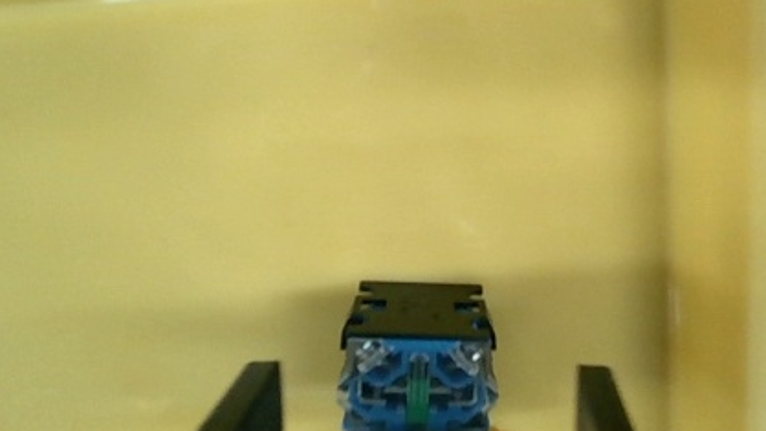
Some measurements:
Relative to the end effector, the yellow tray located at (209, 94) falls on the left.
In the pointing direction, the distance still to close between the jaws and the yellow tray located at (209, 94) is 2.0 cm.
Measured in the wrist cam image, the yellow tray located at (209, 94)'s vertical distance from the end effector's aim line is 6.9 cm up.
